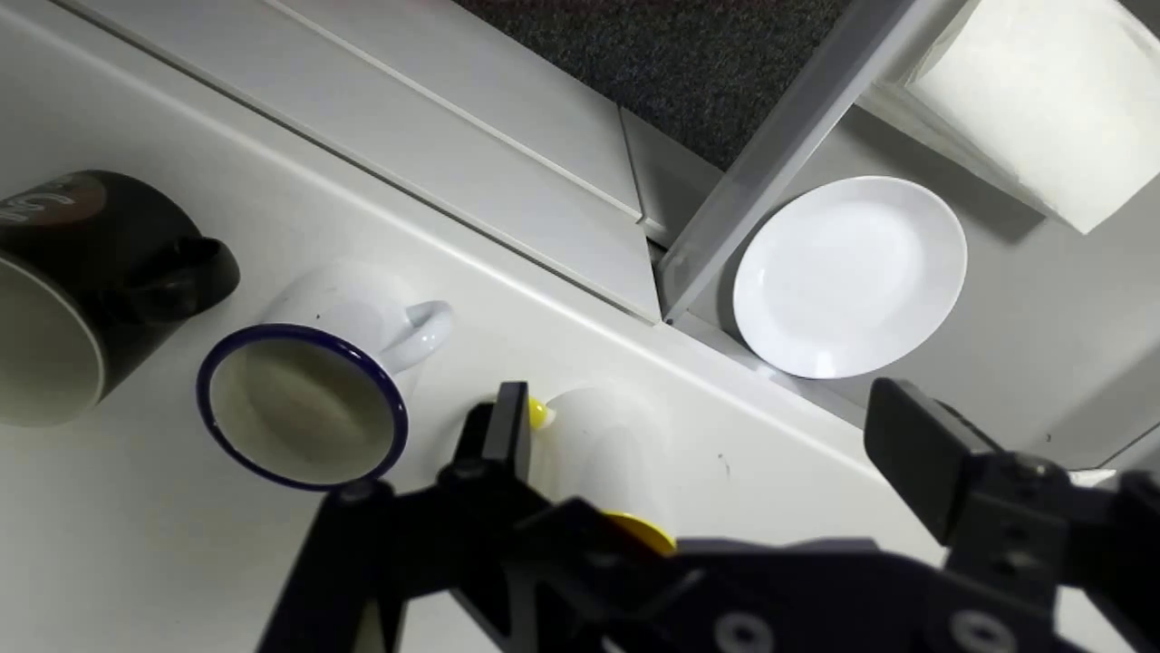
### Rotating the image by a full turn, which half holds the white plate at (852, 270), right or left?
right

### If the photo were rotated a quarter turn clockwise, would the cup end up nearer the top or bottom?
top

